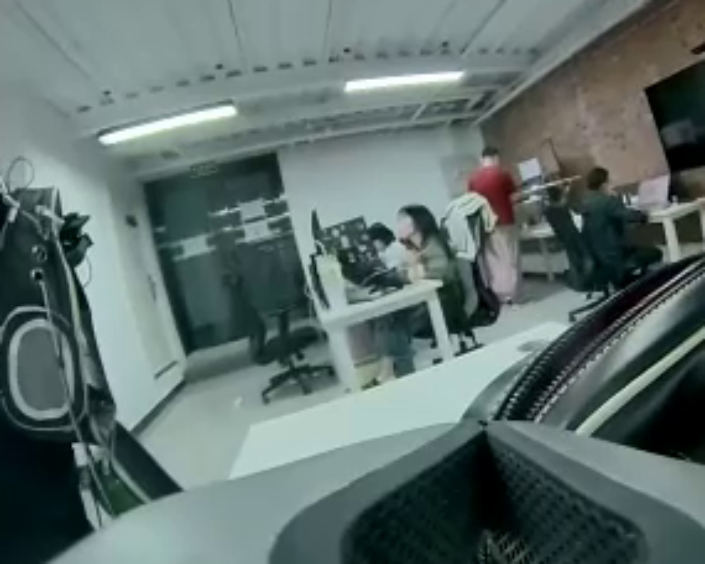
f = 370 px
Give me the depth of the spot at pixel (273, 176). 4.43 meters.
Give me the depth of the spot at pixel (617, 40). 2.26 meters.
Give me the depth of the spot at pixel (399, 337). 2.23 meters.
